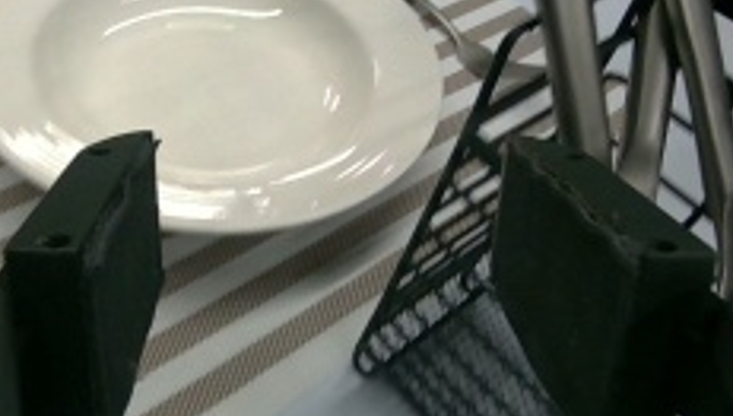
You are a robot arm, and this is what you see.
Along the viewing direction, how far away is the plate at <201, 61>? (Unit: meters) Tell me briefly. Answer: Approximately 0.326 m.
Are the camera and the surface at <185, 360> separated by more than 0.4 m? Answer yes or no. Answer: No.
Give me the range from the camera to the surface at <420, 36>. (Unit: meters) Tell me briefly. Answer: 0.332 m or so.
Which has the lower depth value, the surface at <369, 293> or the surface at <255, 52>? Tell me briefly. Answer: The surface at <369, 293>, it seems.
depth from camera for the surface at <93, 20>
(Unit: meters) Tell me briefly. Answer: It's roughly 0.312 m from the lens.
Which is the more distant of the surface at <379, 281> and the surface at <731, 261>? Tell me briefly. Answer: The surface at <379, 281> sits farther back.
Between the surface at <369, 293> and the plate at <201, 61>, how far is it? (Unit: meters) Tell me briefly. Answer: Approximately 0.141 m.
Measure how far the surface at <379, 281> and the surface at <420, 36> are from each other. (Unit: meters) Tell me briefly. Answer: That's roughly 0.124 m.
